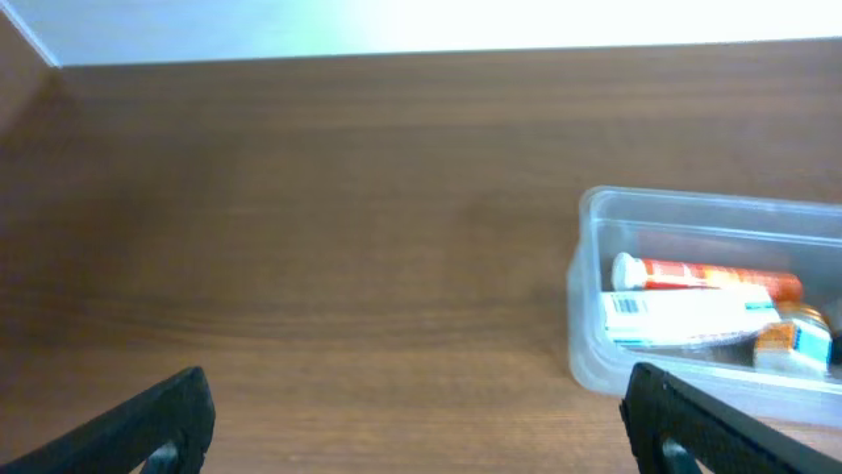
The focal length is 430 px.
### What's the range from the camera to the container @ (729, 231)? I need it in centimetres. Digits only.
31.5

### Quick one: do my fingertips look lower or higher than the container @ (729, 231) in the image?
lower

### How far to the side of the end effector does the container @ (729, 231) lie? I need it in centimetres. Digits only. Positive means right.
22.9

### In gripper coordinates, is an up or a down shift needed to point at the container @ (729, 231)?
down

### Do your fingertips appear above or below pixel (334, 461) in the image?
above

